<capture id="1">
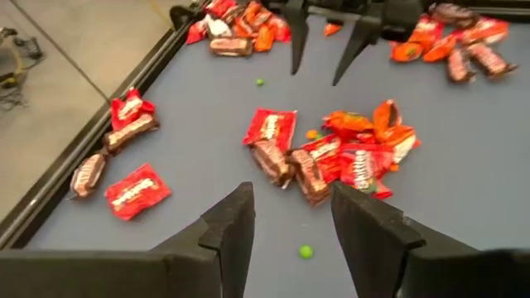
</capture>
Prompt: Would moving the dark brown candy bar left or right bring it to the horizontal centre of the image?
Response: right

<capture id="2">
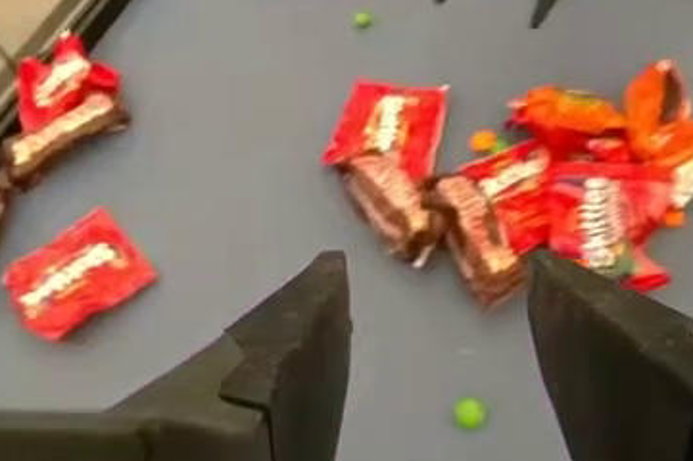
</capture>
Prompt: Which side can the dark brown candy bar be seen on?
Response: left

